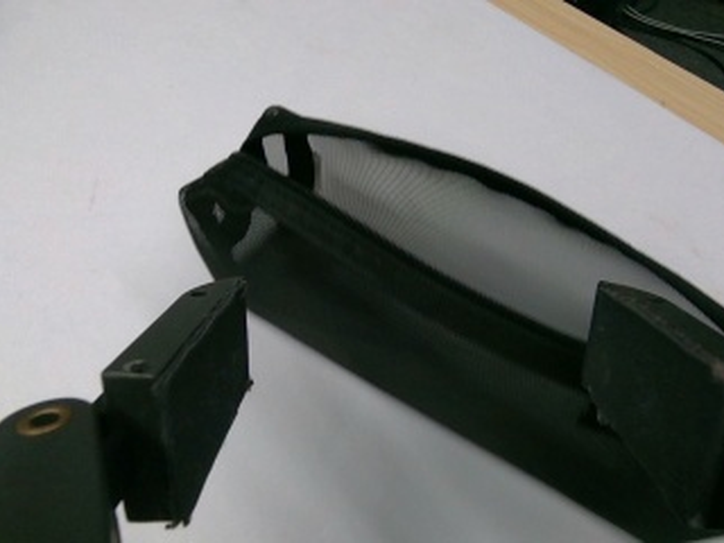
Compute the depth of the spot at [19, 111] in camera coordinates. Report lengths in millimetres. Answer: 263
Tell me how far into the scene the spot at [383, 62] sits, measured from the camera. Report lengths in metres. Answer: 0.310
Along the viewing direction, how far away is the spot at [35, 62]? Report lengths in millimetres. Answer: 287
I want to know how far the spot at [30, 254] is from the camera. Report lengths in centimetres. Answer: 21.4
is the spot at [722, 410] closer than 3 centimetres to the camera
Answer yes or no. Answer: no
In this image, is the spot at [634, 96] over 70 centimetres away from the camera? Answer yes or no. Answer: no
